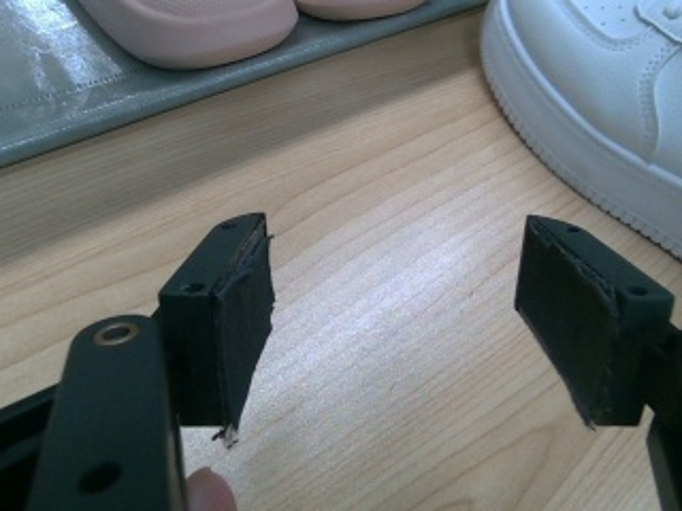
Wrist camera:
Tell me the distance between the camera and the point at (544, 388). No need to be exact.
162 mm.
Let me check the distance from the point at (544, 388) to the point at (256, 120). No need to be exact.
166 mm.
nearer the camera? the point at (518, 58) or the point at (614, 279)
The point at (614, 279).
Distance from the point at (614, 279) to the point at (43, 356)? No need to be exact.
163 mm.
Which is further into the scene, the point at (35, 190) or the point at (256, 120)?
The point at (256, 120).
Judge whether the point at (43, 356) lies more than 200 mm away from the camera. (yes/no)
No.
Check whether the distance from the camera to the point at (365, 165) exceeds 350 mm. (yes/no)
No.
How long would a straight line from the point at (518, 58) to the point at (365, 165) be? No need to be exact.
88 mm.
